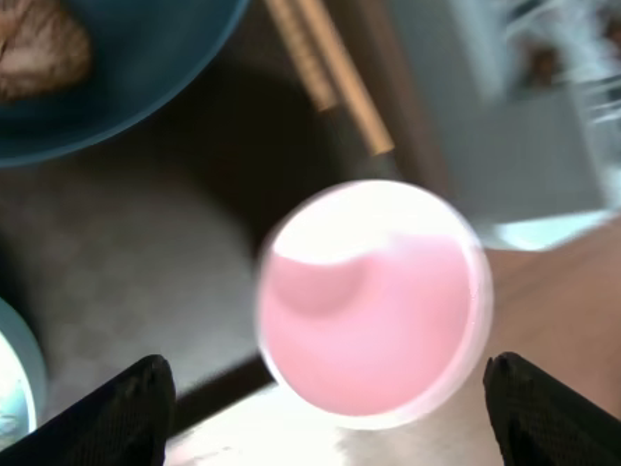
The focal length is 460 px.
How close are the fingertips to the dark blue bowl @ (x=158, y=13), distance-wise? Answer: 0.175 metres.
